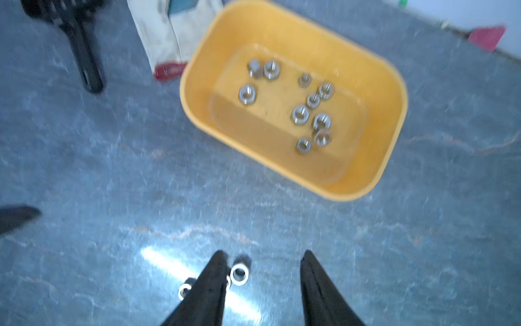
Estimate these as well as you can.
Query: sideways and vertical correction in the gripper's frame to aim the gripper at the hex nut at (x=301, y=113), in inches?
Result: right 2.2 inches / up 0.9 inches
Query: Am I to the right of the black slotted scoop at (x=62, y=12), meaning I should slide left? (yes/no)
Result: yes
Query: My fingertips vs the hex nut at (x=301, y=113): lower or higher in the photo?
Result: lower
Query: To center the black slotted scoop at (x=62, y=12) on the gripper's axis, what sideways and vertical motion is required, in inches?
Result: left 12.0 inches / up 5.9 inches
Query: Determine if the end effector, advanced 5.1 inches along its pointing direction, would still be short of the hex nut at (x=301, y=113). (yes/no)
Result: yes
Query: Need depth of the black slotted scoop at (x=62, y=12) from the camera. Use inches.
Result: 10.8 inches
